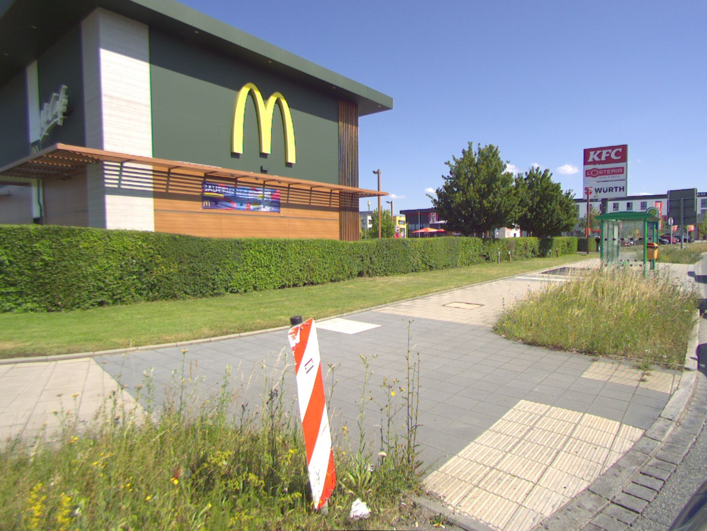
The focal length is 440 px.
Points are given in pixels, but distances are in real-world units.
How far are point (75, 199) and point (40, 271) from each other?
345 inches

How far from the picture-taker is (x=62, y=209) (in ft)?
57.3

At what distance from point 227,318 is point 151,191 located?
9.74m

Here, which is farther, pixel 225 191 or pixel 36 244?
pixel 225 191

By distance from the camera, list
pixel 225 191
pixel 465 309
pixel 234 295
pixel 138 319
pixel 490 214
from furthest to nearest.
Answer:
pixel 490 214
pixel 225 191
pixel 234 295
pixel 465 309
pixel 138 319

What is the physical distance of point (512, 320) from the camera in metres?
7.69

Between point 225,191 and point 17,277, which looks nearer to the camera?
point 17,277

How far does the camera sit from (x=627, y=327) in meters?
6.57

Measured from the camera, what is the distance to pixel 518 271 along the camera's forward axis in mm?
18474

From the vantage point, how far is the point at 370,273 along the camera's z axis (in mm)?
16220

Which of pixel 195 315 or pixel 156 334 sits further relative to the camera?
pixel 195 315

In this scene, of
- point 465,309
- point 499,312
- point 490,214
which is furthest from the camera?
point 490,214

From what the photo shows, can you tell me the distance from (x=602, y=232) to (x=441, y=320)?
1247cm

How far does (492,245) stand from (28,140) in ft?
74.9

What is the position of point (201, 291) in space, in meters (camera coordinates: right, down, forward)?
(-3.82, 0.62, 11.22)

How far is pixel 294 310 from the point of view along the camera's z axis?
9241 millimetres

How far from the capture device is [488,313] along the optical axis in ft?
29.7

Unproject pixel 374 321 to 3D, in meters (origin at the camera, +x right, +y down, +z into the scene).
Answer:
(0.41, 1.02, 8.41)

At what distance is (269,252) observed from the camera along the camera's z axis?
1246cm

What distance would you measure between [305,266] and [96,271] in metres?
5.64

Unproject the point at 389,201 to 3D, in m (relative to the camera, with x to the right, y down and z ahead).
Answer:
(4.13, -7.08, 50.30)

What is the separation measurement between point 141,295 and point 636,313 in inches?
401

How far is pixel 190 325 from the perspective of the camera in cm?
767
